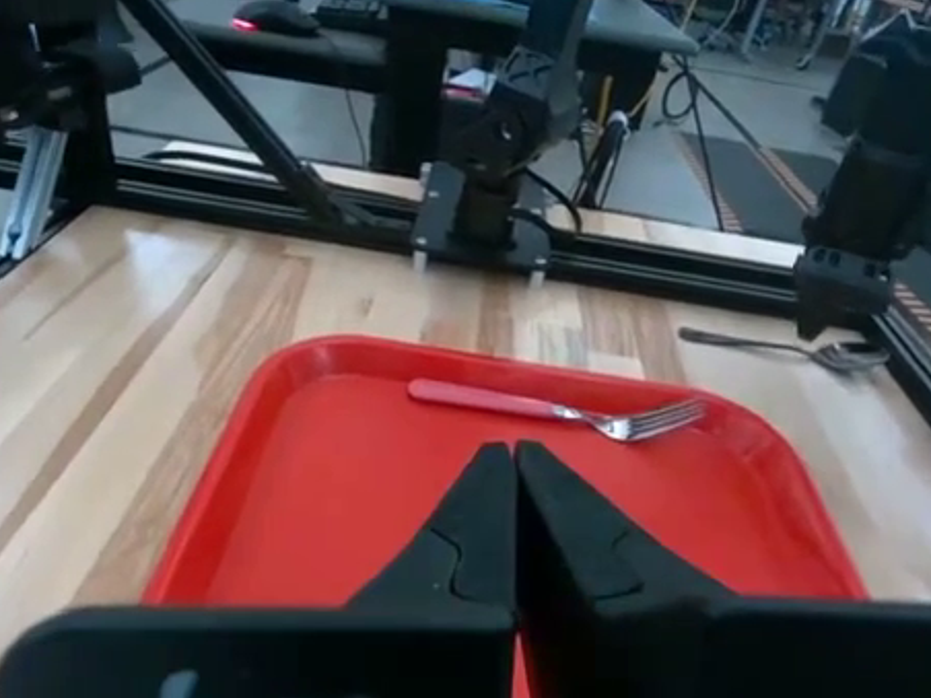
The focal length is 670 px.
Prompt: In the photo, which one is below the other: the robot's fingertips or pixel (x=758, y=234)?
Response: the robot's fingertips

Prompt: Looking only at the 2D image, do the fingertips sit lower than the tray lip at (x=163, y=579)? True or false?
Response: false

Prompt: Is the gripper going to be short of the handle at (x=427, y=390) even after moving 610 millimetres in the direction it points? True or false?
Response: false

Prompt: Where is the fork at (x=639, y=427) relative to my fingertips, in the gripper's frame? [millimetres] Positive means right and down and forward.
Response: (+127, +145, +313)

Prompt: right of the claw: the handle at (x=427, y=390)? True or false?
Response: false

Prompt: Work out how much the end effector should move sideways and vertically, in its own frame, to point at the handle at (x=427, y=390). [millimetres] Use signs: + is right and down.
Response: (-17, +122)

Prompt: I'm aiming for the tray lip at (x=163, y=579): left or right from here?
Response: left

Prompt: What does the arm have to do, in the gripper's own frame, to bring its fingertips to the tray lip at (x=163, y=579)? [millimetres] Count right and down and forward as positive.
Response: (-128, +133, +139)

